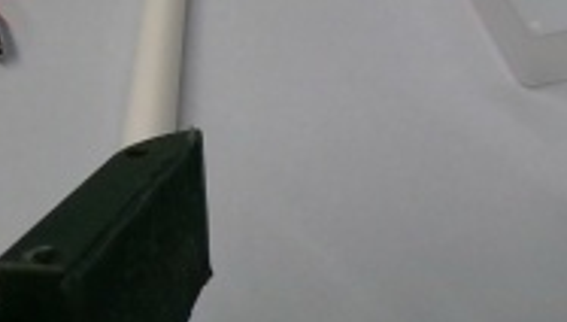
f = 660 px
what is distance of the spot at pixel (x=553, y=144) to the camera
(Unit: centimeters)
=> 16.1
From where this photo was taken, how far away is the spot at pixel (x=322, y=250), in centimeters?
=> 15.4
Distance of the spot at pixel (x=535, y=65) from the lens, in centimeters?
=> 16.8
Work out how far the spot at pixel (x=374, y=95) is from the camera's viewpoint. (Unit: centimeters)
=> 18.1
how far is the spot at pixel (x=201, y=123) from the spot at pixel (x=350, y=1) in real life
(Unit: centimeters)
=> 6.3
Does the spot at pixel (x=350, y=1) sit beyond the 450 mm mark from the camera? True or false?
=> false
